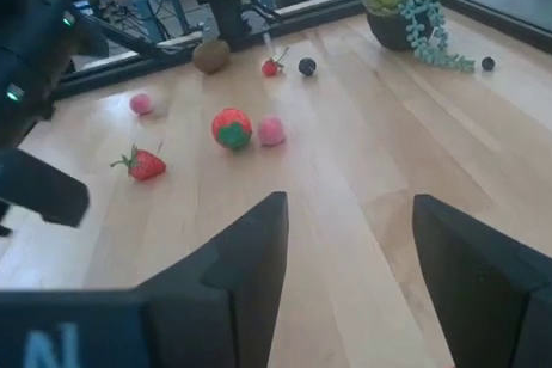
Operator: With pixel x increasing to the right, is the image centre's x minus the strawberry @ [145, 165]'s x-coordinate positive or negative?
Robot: Positive.
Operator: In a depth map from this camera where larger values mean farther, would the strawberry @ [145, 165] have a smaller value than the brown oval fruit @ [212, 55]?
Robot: Yes.
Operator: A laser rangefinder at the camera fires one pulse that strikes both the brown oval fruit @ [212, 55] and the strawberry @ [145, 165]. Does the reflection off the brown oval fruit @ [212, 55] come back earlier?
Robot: No.
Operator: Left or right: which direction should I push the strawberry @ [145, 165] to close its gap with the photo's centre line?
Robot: Right.
